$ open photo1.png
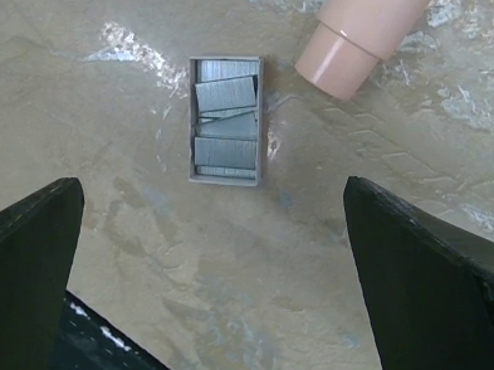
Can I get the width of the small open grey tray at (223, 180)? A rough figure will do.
Approx. 3 cm

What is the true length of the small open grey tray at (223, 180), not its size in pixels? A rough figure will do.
Approx. 5 cm

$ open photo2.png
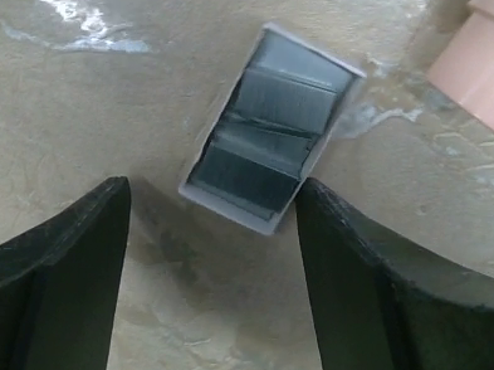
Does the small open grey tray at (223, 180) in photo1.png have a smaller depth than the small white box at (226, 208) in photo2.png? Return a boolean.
False

